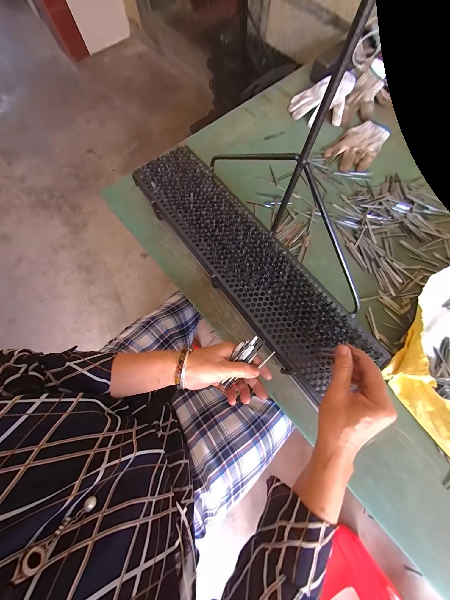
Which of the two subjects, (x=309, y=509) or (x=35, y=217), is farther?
(x=35, y=217)

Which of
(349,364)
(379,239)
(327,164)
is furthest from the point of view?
(327,164)

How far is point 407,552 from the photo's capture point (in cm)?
32.3

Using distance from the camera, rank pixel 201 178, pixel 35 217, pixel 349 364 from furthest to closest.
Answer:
1. pixel 35 217
2. pixel 201 178
3. pixel 349 364

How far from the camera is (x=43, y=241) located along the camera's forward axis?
126.9 cm

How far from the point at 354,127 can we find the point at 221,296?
625mm

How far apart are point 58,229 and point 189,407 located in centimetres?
138.4

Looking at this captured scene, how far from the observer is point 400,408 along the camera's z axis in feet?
1.254

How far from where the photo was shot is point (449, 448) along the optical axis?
0.334 metres

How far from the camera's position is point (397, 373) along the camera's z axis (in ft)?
1.166

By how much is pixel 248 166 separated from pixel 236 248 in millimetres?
298

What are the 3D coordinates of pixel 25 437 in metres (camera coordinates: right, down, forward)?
(-0.184, 0.127, 0.189)

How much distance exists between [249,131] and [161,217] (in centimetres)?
36.6

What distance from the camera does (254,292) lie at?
0.372 metres

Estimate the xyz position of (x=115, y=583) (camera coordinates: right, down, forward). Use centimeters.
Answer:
(-9.0, 23.4, 16.9)

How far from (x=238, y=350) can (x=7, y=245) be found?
178.6 cm

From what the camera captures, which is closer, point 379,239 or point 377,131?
point 379,239

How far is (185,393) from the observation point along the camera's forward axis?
42.2 centimetres

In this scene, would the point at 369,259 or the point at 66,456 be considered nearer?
the point at 66,456

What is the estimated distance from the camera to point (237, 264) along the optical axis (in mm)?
379

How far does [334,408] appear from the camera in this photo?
0.790 feet

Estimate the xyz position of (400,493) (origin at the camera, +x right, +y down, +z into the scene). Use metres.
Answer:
(0.300, 0.330, 0.350)

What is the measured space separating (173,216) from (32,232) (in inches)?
54.24
